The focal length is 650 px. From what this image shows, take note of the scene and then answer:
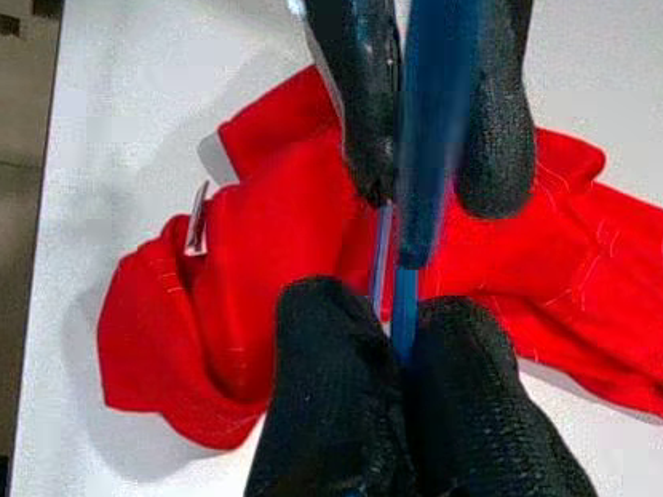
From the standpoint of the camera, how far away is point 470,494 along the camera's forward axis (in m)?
0.060

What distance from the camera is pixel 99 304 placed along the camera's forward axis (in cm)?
26.7

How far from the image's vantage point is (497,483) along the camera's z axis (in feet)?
0.196

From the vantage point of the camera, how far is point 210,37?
38.5cm

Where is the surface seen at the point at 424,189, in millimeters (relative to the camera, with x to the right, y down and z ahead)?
(10, -6, 73)

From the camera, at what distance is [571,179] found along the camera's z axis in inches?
14.86

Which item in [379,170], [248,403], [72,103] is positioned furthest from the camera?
[72,103]

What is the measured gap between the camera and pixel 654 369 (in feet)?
1.225

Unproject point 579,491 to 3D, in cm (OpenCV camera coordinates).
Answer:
(2.3, 2.3, 6.1)

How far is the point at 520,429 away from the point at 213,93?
12.79 inches

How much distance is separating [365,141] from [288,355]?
1.63 inches

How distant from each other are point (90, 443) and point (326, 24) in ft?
0.618

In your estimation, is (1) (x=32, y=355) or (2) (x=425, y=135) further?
(1) (x=32, y=355)

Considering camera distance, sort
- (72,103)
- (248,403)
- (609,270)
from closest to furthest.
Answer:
(248,403) → (72,103) → (609,270)

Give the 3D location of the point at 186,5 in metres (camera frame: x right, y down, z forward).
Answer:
(-0.086, -0.144, 0.392)

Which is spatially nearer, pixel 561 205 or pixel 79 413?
pixel 79 413

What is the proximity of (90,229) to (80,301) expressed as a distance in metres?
0.036

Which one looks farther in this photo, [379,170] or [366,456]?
[379,170]

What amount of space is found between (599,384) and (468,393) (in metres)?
0.328

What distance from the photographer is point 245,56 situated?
389 millimetres

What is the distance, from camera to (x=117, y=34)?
0.357 m

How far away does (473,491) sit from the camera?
60mm

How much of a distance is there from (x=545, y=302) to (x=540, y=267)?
0.082 feet
